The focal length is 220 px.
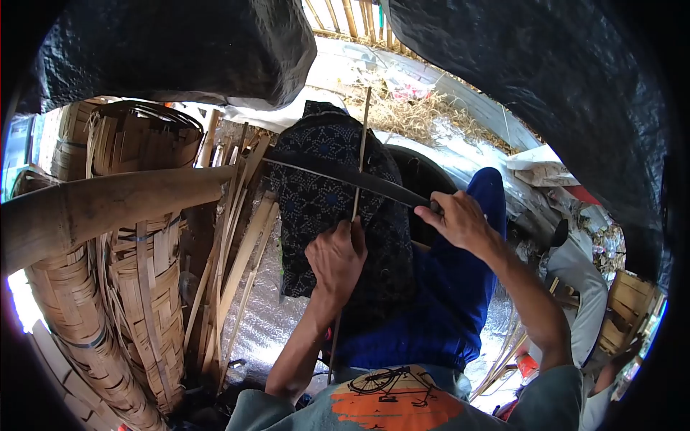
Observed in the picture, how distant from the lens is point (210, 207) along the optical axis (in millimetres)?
540

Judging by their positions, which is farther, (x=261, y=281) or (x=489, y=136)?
(x=489, y=136)

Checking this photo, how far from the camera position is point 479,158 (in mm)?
905

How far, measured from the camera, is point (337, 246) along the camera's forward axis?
0.29 metres

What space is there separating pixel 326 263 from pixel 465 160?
2.894 feet

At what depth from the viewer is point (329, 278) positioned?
0.30 metres

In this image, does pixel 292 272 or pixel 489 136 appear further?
pixel 489 136

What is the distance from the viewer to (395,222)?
1.148ft

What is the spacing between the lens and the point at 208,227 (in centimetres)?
55.3

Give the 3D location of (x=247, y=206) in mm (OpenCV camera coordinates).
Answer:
(-222, 1, 493)

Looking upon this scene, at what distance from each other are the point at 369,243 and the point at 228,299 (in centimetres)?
45.4

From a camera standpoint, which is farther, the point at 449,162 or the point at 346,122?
the point at 449,162

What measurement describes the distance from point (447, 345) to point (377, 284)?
16.4cm

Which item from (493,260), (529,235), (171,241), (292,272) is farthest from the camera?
(529,235)

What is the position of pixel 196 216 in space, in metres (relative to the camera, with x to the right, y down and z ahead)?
(-0.431, 0.030, 0.557)

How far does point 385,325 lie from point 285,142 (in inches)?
13.59

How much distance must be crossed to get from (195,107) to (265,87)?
2.826ft

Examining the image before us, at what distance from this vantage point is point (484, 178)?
1.543 ft

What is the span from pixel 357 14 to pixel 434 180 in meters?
0.86

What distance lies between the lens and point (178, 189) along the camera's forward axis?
0.31m

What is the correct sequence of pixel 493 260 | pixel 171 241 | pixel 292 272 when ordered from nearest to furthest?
pixel 493 260 → pixel 292 272 → pixel 171 241

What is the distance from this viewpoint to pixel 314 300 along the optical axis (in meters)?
0.31

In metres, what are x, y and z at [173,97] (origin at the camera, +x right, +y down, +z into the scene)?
(-0.683, -0.445, 0.624)
